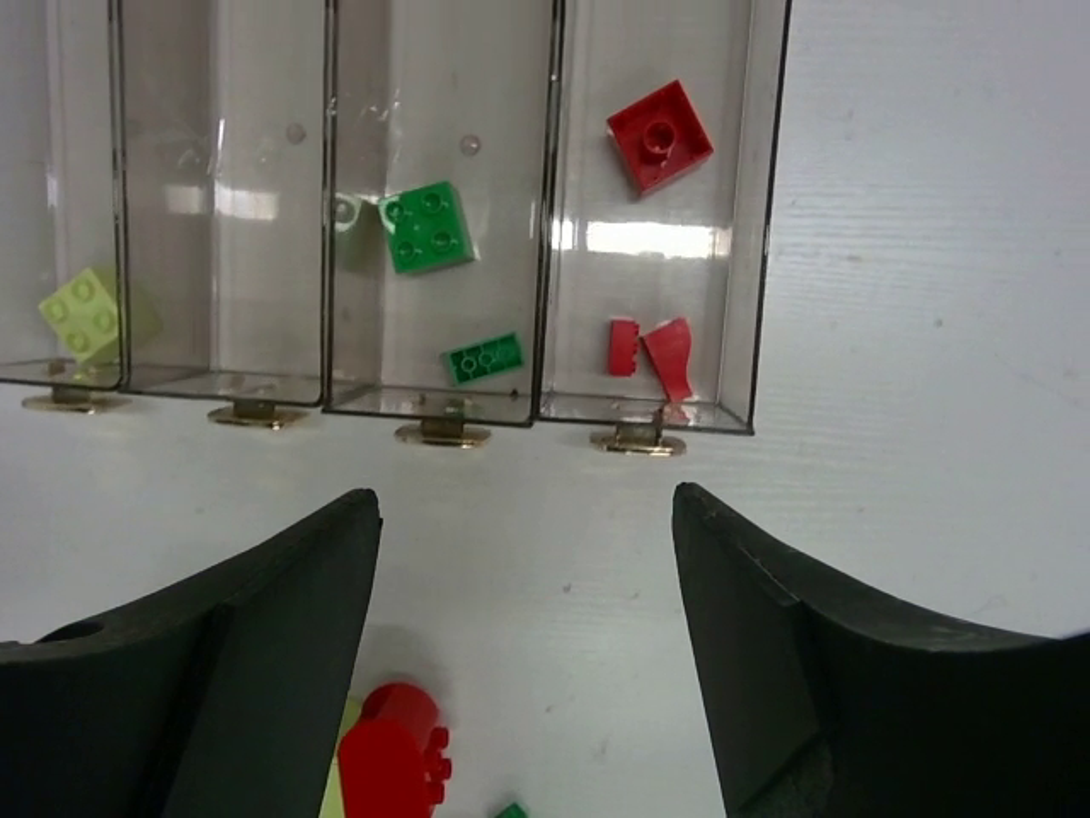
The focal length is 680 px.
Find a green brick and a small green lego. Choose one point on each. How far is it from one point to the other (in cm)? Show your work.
Green brick: at (426, 229), depth ≈ 27.9 cm
Small green lego: at (494, 357), depth ≈ 29.3 cm
Difference across the image ≈ 5.8 cm
Depth difference = 29.3 - 27.9 = 1.4 cm
Total distance = √(difference across the image² + depth difference²) = √(5.8² + 1.4²) = 6.0 cm
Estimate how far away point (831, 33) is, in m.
0.278
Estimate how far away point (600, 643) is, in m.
0.323
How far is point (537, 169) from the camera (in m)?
0.293
